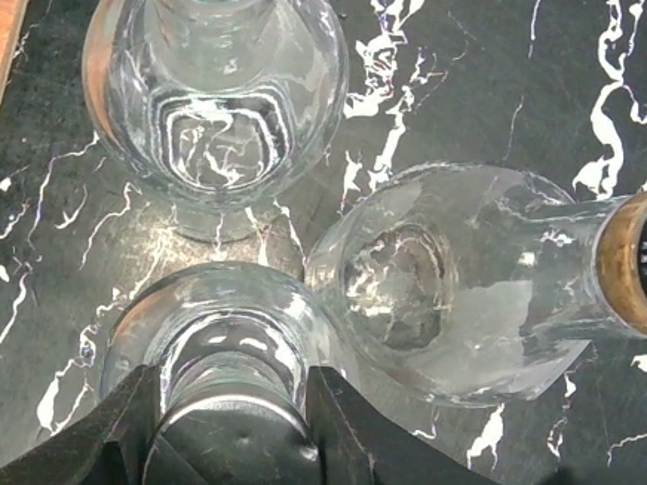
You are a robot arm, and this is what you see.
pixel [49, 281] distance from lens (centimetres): 33.4
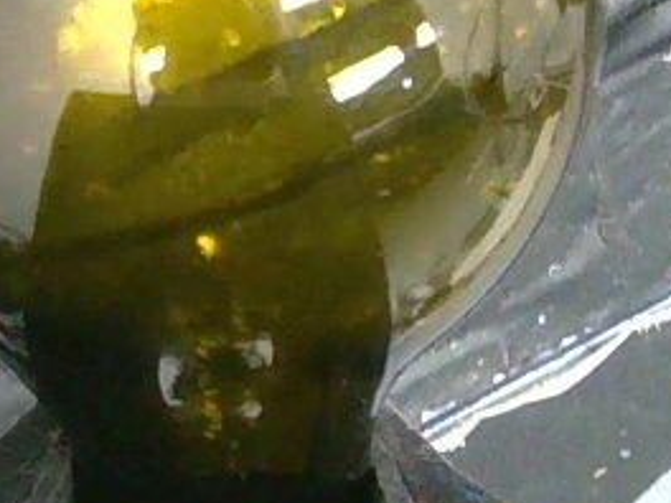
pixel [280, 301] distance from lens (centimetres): 8.3
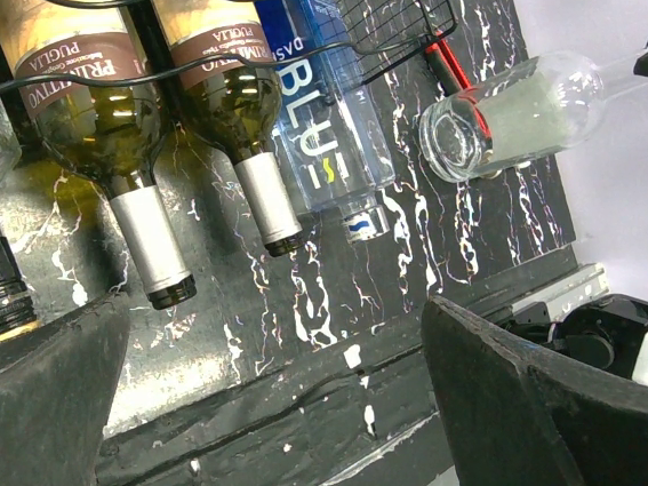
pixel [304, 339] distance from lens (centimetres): 40.6
